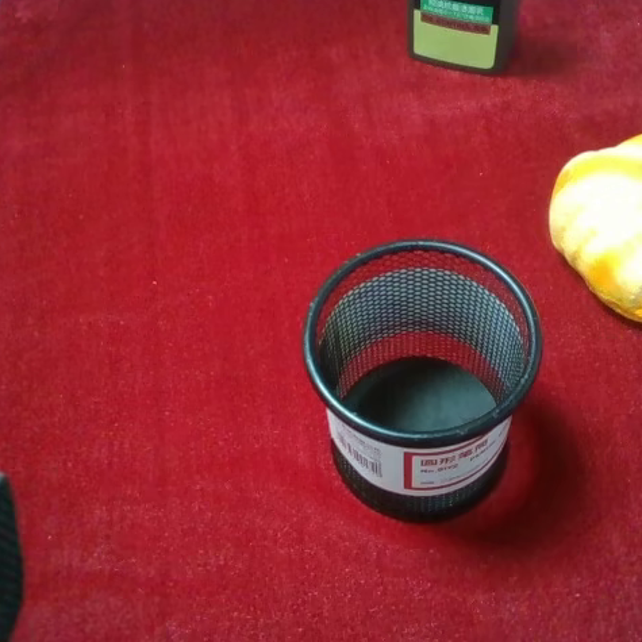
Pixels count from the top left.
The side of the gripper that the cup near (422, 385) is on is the right.
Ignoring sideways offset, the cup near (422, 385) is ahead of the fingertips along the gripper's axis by 252 mm.
